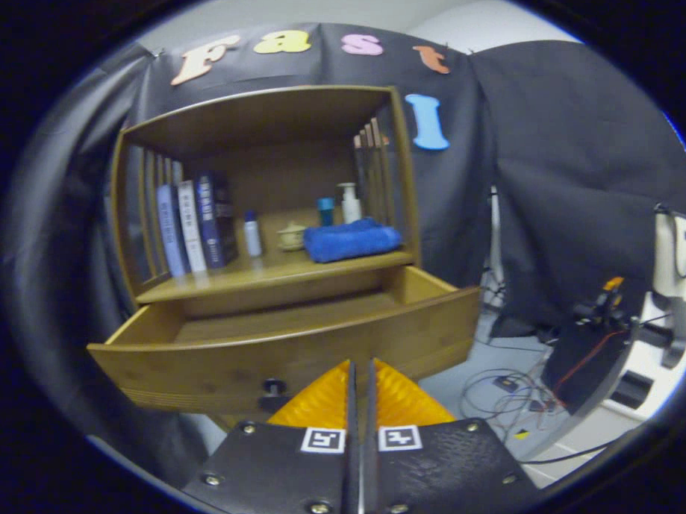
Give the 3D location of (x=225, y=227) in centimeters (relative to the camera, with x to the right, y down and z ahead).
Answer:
(-31.2, -9.1, 59.1)

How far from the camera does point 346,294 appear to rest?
0.565 metres

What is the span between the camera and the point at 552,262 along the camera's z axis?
0.745 meters

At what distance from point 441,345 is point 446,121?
0.997 meters

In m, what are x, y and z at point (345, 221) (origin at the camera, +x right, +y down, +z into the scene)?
(0.005, -0.113, 0.668)

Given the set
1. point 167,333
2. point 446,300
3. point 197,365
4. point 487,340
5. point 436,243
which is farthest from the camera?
point 487,340

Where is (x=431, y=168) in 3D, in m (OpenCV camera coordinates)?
(0.325, -0.392, 0.830)

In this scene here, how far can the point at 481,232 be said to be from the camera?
0.959 m

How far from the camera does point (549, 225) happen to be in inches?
28.53

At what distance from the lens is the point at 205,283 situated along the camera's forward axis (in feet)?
1.282

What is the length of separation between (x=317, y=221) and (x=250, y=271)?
337mm

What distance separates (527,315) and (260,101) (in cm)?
138.7

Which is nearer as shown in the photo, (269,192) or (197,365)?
(197,365)

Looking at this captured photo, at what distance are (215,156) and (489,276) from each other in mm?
1372

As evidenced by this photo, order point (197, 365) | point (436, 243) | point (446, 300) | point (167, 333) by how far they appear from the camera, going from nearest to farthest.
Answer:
point (197, 365)
point (446, 300)
point (167, 333)
point (436, 243)

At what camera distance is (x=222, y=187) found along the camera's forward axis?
1.975 ft

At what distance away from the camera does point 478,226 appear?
3.117 ft

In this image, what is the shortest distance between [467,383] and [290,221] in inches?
37.63

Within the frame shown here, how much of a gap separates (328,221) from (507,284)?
0.965 metres

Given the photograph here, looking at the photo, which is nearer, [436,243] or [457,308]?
[457,308]

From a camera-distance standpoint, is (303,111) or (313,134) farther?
(313,134)

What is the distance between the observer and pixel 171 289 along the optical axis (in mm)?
380

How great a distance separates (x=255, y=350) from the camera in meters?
0.183
